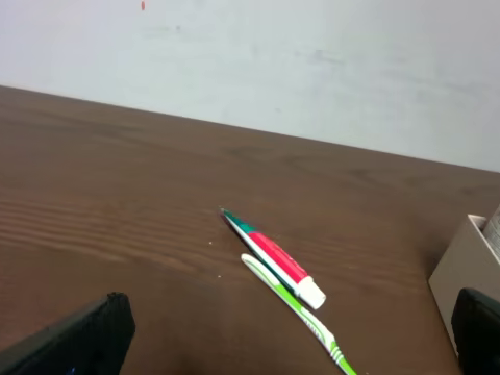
Tell me whether the jaws would still fall short of the toothpaste at pixel 293,275 once pushed 7.4 centimetres along their axis.

yes

how much do i slide the jaws over and up or down so they're lined up on the green toothbrush
No need to be exact.

right by 3 centimetres, down by 16 centimetres

Would a 8 centimetres advance of the TCP along its approach vector fall short of the green toothbrush?

yes

